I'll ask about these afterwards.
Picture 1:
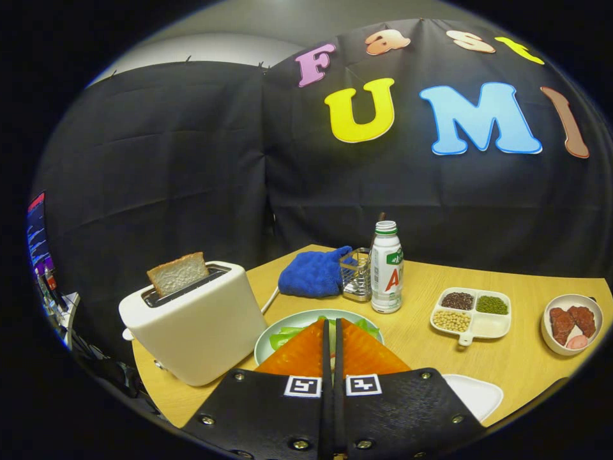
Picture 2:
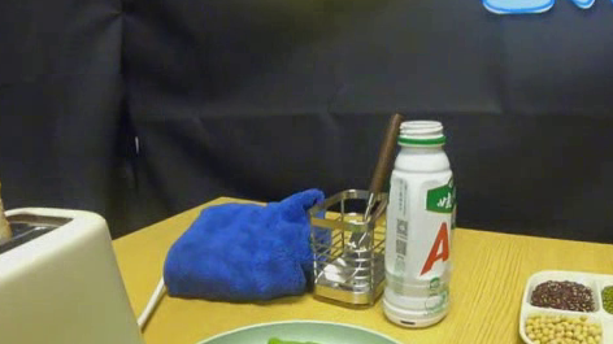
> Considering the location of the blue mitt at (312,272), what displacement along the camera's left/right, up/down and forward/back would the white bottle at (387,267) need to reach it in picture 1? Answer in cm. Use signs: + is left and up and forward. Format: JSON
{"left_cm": 15.0, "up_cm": -3.4, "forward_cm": 13.6}
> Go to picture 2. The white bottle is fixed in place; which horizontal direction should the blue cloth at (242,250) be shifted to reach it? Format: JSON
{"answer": "right"}
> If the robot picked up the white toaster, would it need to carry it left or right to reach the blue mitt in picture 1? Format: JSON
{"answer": "right"}
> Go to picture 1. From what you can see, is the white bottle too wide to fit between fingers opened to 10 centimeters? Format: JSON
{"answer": false}
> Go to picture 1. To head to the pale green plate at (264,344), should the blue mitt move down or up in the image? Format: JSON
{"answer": "down"}
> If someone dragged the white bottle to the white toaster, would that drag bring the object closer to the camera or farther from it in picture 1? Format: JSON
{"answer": "closer"}
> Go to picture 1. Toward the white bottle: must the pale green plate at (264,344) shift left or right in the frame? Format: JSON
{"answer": "right"}
